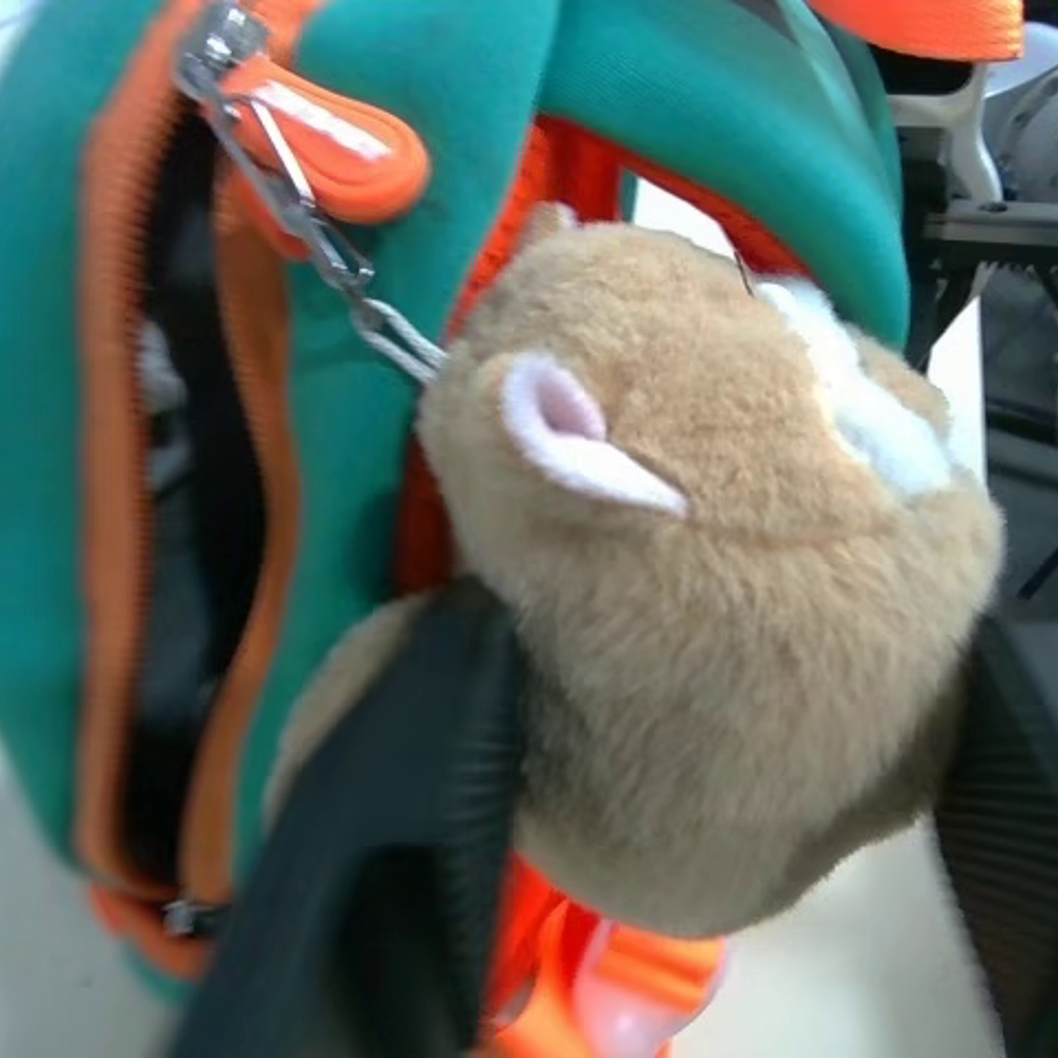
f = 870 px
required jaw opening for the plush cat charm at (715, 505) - 48 mm
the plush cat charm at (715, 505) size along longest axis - 70 mm
